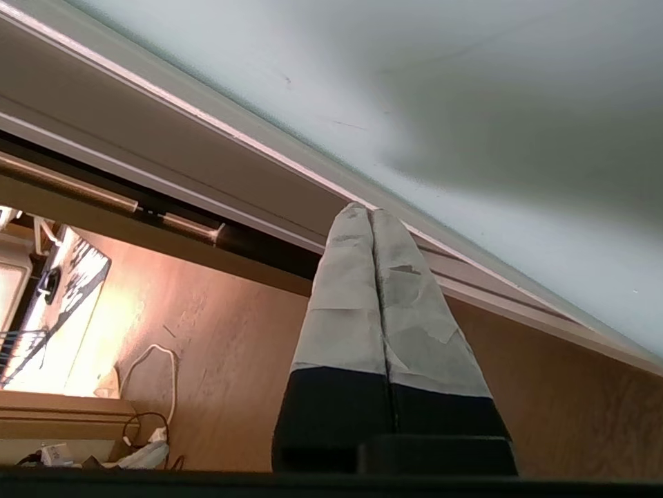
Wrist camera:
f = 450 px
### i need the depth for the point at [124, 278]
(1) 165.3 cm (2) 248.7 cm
2

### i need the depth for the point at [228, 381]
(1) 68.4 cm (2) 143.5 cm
2

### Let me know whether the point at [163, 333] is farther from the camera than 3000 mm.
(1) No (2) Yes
1

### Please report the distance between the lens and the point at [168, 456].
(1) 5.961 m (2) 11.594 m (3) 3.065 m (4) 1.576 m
4

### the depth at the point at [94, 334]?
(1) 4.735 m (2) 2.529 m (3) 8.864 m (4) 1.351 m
2

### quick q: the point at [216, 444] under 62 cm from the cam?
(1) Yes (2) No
2

